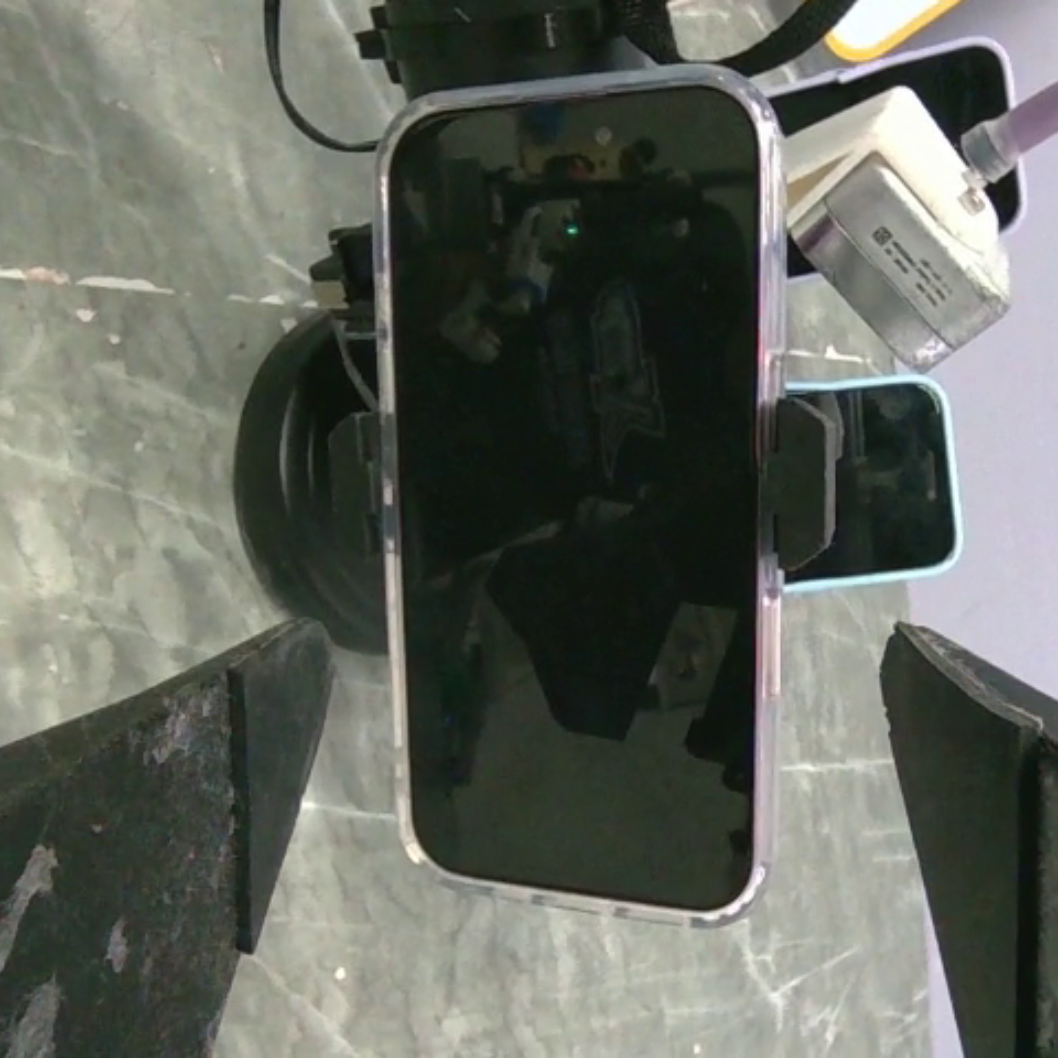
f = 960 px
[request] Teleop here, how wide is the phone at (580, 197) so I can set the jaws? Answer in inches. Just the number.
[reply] 2.7
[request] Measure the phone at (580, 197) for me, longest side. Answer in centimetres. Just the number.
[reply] 14.7
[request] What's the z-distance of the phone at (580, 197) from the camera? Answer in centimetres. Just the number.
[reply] 16.0
